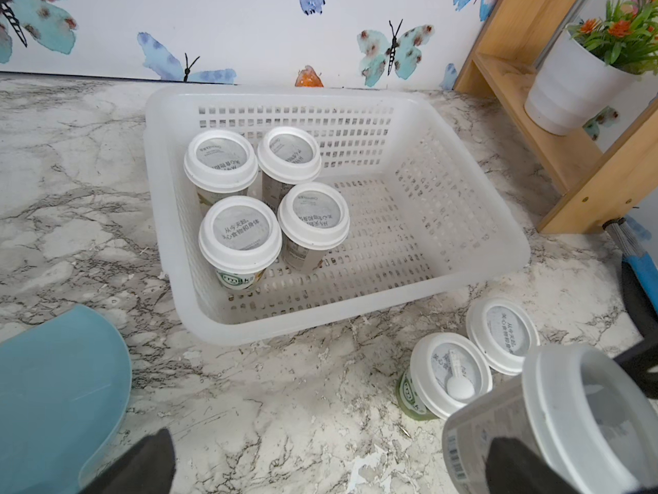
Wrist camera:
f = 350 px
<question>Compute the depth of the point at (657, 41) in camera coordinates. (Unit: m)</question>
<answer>approximately 0.471 m</answer>
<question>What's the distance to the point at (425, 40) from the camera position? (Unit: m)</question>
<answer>approximately 0.643 m</answer>
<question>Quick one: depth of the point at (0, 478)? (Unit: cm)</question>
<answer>approximately 23.3 cm</answer>
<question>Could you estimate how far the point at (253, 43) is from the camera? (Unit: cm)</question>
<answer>approximately 54.4 cm</answer>
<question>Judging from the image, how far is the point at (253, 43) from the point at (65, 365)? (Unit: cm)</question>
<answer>approximately 47.7 cm</answer>
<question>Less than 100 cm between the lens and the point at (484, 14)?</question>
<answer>yes</answer>
